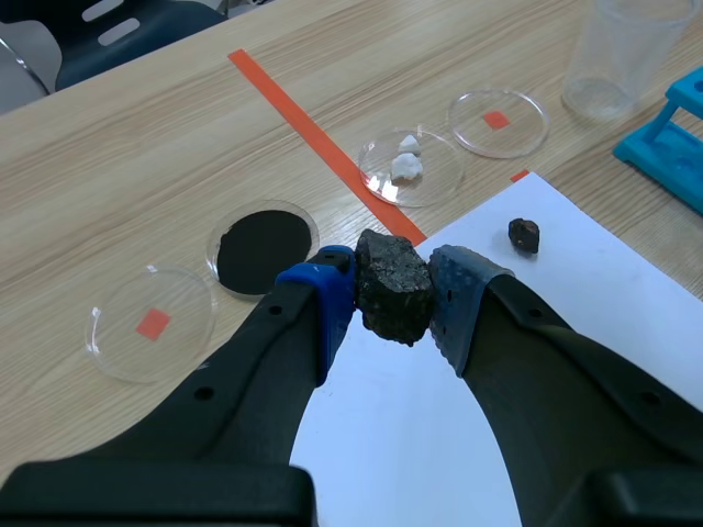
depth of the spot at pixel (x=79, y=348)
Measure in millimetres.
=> around 308 millimetres
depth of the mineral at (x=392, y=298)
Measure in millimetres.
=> around 137 millimetres
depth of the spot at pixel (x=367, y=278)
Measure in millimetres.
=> around 143 millimetres
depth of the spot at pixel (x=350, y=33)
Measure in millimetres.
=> around 494 millimetres
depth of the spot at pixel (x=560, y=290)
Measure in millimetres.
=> around 316 millimetres
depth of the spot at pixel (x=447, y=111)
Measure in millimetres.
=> around 419 millimetres
